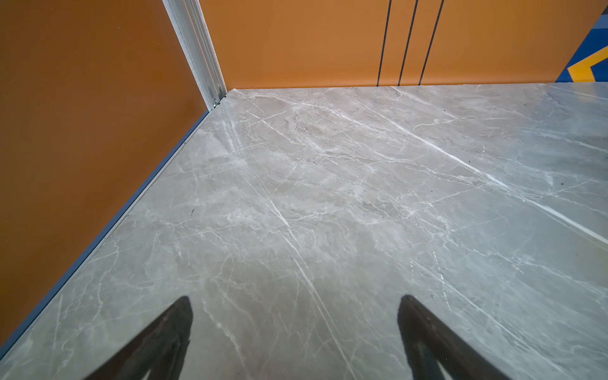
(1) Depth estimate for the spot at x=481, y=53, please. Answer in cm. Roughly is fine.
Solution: around 35 centimetres
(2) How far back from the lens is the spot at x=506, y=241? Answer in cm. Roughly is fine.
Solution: around 18 centimetres
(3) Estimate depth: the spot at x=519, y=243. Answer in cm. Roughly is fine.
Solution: around 17 centimetres
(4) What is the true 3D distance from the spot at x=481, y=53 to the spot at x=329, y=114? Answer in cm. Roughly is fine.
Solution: around 27 centimetres
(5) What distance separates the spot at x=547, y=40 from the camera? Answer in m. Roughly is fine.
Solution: around 0.32 metres
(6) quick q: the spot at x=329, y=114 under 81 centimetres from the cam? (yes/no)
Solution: yes
